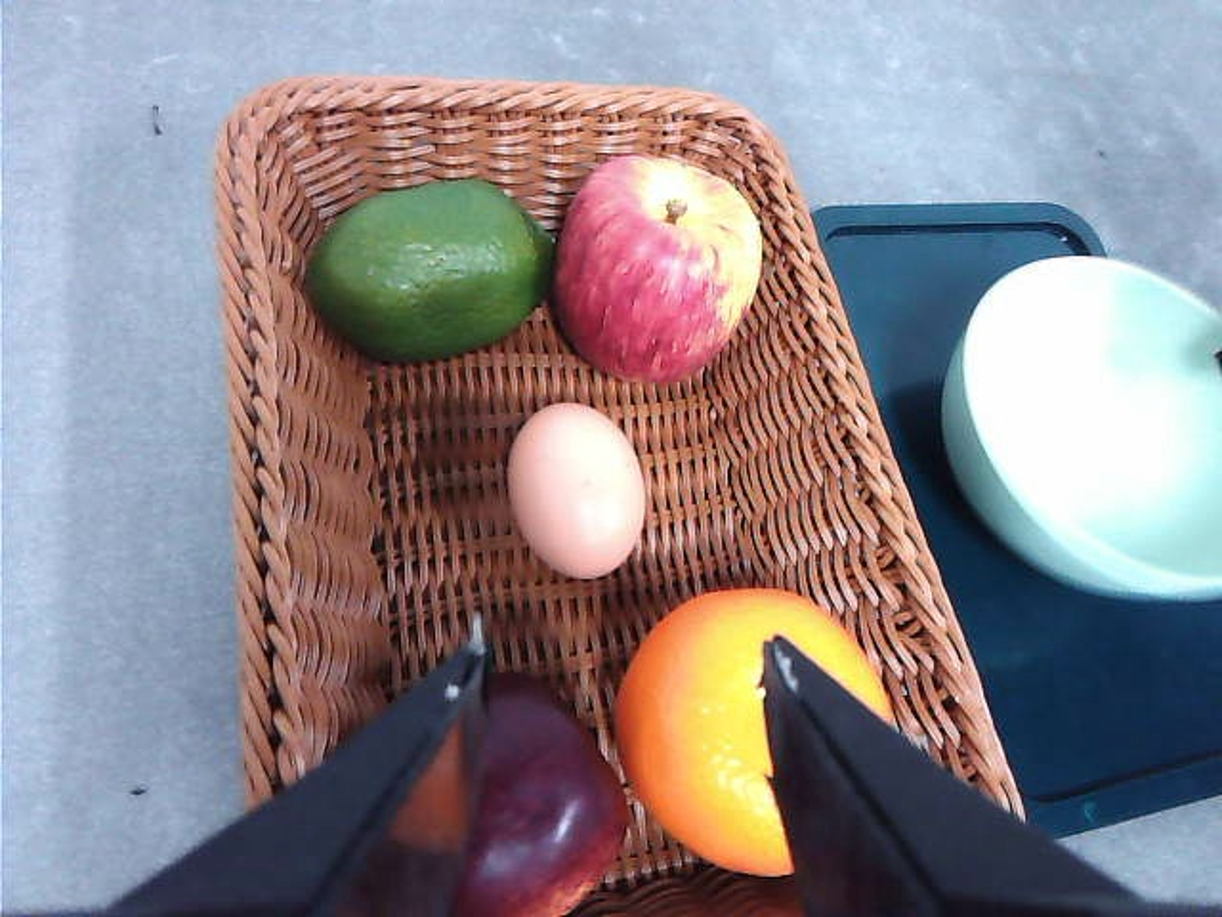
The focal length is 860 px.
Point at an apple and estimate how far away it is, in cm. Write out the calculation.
Position in the image: (657, 266)
Opposite edges: (619, 377), (690, 165)
Size in the image = √((690 - 619)² + (377 - 165)²) = 224 px
Actual size ≈ 7.6 cm
Distance from the camera = focal length · actual size / size in the image = 860 · 7.6 / 224 = 29.2 cm
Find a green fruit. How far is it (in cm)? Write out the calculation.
Position in the image: (430, 270)
Opposite edges: (310, 297), (553, 246)
Size in the image = √((553 - 310)² + (297 - 246)²) = 248 px
Actual size ≈ 8.2 cm
Distance from the camera = focal length · actual size / size in the image = 860 · 8.2 / 248 = 28.4 cm
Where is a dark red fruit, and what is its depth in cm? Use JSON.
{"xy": [543, 812], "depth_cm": 20.7}
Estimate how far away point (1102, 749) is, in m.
0.323
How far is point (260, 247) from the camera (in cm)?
25.9
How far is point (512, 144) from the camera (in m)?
0.317
